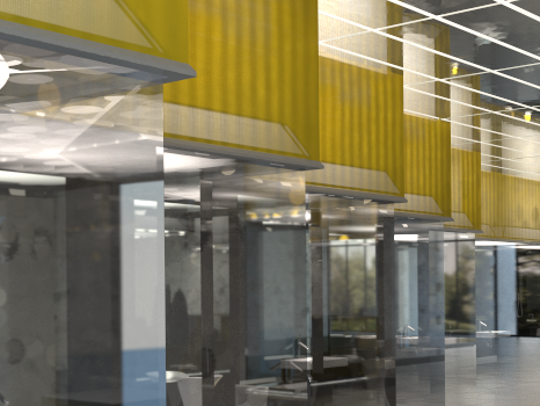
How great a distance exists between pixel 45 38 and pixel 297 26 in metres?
6.33

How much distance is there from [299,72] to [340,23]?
2.13 meters

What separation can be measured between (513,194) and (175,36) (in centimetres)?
2678

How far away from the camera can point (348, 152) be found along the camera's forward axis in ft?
50.3

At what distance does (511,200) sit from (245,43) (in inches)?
885

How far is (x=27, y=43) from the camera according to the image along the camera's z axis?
551 centimetres

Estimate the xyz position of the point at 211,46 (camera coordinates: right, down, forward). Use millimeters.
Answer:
(-616, -1574, 10284)

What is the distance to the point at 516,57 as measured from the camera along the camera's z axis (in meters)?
15.9

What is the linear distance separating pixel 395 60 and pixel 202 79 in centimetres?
620

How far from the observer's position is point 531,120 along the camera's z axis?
21.7 meters

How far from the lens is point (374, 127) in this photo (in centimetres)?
1601

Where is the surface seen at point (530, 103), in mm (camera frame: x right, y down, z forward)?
(4718, -1786, 19838)

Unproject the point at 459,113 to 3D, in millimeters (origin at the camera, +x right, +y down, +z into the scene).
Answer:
(3594, -1706, 20572)

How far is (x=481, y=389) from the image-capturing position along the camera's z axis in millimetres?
25231

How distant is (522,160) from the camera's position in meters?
28.5

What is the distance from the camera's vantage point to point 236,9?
35.0 ft

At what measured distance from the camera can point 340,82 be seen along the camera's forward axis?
1525 centimetres
